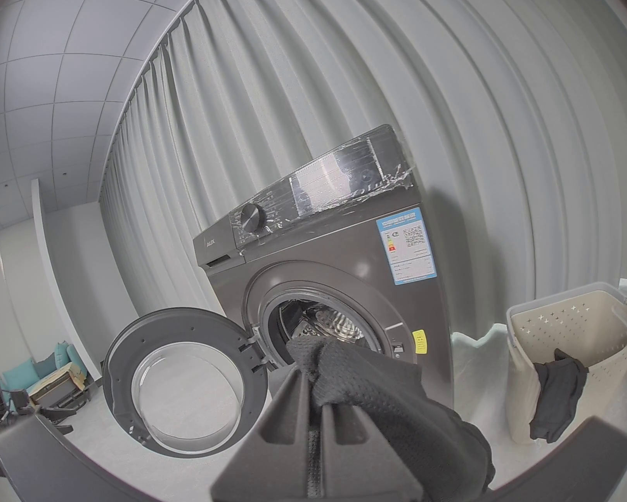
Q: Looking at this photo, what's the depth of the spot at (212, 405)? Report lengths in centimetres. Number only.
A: 42.2
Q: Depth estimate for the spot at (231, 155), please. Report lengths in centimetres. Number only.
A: 103.8
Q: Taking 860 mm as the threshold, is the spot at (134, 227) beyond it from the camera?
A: Yes
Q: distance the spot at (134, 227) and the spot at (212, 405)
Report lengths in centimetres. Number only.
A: 250.0
